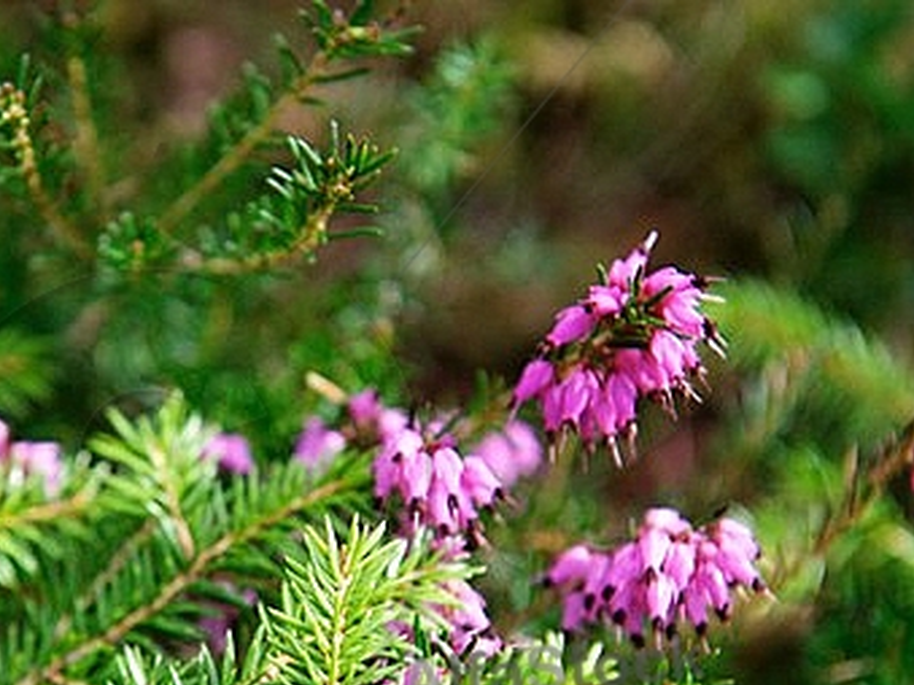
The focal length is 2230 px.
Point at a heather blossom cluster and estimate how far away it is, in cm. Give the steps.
Position in the image: (659, 575)
Opposite edges: (562, 594), (758, 554)
Span in pixels = √((758 − 562)² + (594 − 554)²) = 200 px
True span ≈ 3.0 cm
Distance = focal length × true span / span in pixels = 2230 × 3.0 / 200 = 33.5 cm
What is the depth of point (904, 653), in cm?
41.2
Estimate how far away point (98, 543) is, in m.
0.387
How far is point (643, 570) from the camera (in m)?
0.337
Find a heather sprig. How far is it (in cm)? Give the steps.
Position in the image: (621, 351)
Opposite edges: (545, 427), (696, 276)
Span in pixels = √((696 − 545)² + (427 − 276)²) = 214 px
True span ≈ 3.2 cm
Distance = focal length × true span / span in pixels = 2230 × 3.2 / 214 = 33.3 cm
